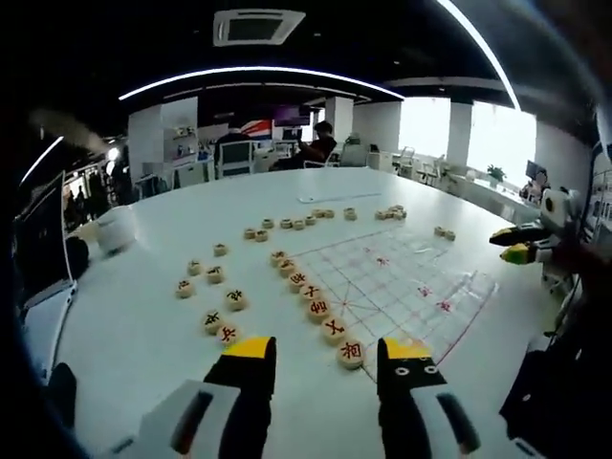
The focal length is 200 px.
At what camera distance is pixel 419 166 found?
3.984 metres

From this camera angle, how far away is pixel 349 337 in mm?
188

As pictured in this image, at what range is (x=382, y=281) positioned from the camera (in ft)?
0.869

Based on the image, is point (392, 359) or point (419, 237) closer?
point (392, 359)

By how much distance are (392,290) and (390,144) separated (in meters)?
5.959

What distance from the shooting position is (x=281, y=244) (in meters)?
0.345

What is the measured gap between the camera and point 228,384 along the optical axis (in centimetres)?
6.2

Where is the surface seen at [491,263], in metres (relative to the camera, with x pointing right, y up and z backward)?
(0.351, -0.032, -0.303)

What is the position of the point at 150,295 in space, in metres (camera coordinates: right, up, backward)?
(-0.246, -0.069, -0.207)

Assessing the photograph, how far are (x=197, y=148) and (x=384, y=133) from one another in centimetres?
493.1

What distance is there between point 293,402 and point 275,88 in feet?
19.864

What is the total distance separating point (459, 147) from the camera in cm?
340.7

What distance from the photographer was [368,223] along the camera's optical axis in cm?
43.5

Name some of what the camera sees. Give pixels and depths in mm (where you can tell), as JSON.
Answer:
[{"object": "chessboard", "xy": [402, 277], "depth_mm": 272}, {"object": "laptop", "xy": [38, 253]}]

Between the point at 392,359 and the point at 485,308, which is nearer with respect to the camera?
the point at 392,359

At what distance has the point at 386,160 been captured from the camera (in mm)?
3814

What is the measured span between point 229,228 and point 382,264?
1.026 feet

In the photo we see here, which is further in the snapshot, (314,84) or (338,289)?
(314,84)
